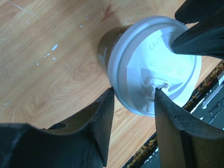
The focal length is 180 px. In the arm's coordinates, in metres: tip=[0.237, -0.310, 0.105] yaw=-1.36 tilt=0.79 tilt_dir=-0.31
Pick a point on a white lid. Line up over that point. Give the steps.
White lid: at (151, 59)
Going straight down, the gripper lands at: (134, 91)
Error right in the picture: about 0.008 m
Error up in the picture: about 0.029 m
Picture right, in the arm's axes = (cos(yaw), sin(yaw)) = (cos(-1.36), sin(-1.36)) = (0.209, -0.978)
Picture up, in the arm's axes = (-sin(yaw), cos(yaw)) = (0.978, 0.209)
Move = error right * picture right + error up * picture up = 0.008 * (0.209, -0.978) + 0.029 * (0.978, 0.209) = (0.030, -0.002) m
Target = tip + move = (0.237, -0.310) + (0.030, -0.002) = (0.267, -0.312) m
Distance to move = sqrt(0.030^2 + (-0.002)^2) = 0.030 m
Lined up before the move (within 0.02 m)? 0.030 >= 0.02, so no
